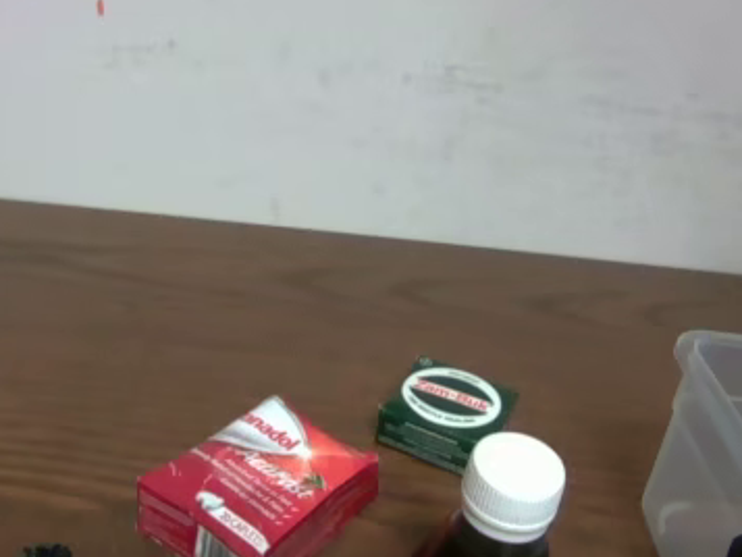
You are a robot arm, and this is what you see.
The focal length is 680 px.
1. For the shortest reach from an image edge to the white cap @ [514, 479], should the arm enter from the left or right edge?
Right.
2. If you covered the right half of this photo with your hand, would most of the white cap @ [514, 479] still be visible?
No.
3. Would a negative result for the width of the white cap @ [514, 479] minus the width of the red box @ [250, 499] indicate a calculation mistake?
No.
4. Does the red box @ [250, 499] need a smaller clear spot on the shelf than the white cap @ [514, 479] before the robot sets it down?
No.
